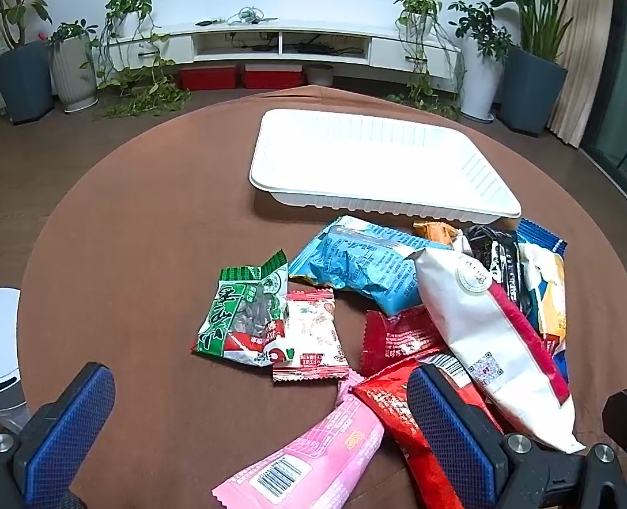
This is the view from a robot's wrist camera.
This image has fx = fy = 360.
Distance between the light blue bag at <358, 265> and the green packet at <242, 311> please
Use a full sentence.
The segment joining the light blue bag at <358, 265> and the green packet at <242, 311> has a length of 8.9 cm.

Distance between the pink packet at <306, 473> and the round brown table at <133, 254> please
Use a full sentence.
The segment joining the pink packet at <306, 473> and the round brown table at <133, 254> has a length of 24.2 cm.

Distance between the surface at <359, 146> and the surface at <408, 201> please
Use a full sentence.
The segment joining the surface at <359, 146> and the surface at <408, 201> has a length of 18.1 cm.

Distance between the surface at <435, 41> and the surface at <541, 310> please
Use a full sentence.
The segment joining the surface at <435, 41> and the surface at <541, 310> has a length of 231.1 cm.

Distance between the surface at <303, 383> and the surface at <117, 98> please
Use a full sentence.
The segment joining the surface at <303, 383> and the surface at <117, 98> has a length of 244.3 cm.

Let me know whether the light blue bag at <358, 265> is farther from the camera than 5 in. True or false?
True.

